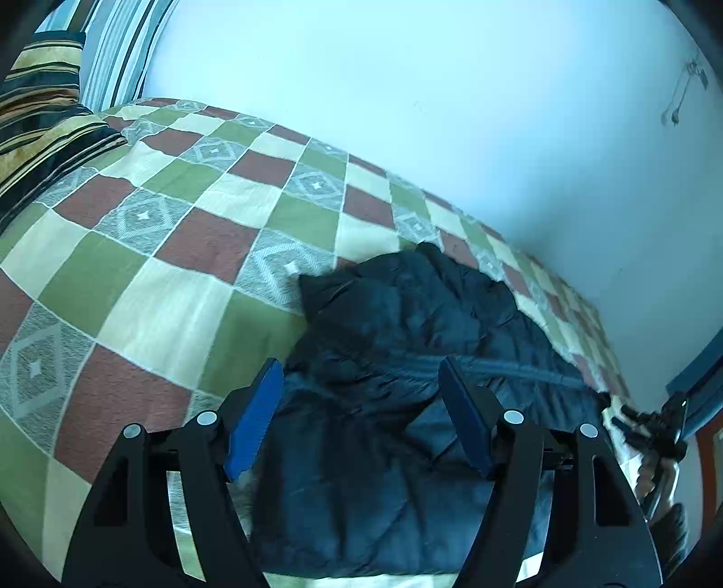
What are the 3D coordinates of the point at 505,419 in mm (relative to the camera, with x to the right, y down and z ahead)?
(43, 38, 69)

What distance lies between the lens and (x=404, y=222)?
0.498 meters

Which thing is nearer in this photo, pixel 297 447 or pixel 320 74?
pixel 297 447

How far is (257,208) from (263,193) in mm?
43

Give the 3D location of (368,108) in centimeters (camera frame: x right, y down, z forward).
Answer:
(1.6, -44.8, 57.4)

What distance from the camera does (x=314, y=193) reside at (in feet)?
1.411

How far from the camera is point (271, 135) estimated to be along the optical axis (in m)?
0.515

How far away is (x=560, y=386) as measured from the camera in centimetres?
35.4

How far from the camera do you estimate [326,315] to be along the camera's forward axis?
24.8cm

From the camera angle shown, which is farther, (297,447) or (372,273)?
(372,273)

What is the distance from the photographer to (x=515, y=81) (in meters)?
0.478

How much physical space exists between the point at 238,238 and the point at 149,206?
133 mm

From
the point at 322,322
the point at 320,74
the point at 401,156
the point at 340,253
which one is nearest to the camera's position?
the point at 322,322

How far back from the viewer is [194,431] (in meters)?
0.063

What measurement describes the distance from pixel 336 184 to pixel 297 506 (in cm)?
48.1

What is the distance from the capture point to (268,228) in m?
0.332

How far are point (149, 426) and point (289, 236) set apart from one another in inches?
10.53
